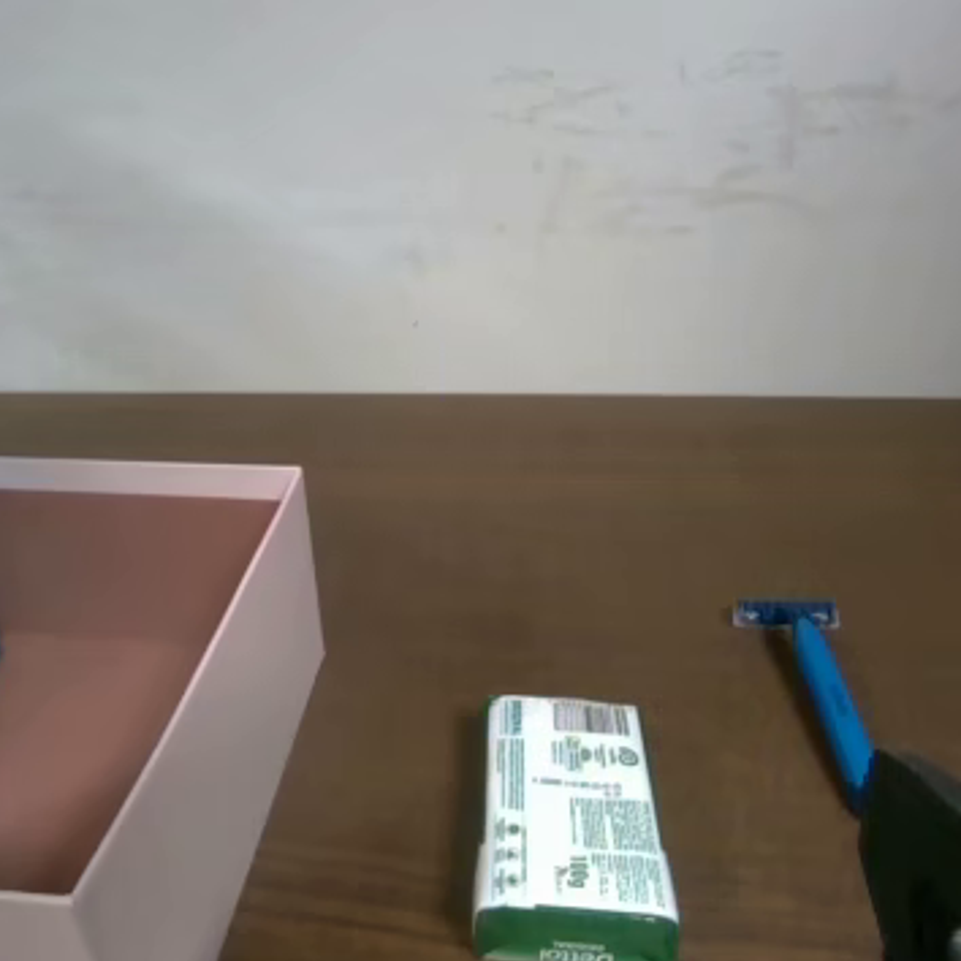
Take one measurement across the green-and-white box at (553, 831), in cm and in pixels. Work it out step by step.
Real size ≈ 5.1 cm
Opposite edges: (484, 827), (658, 839)
Size in pixels = √((658 - 484)² + (839 - 827)²) = 174 px
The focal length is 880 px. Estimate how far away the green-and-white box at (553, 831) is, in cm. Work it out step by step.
Distance from the camera = focal length · real size / size in pixels = 880 · 5.1 / 174 = 25.8 cm
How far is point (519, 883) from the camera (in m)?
0.248
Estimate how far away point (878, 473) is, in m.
0.502
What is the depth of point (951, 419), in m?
0.561
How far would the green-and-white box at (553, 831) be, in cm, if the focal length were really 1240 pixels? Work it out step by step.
Distance from the camera = focal length · real size / size in pixels = 1240 · 5.1 / 174 = 36.3 cm
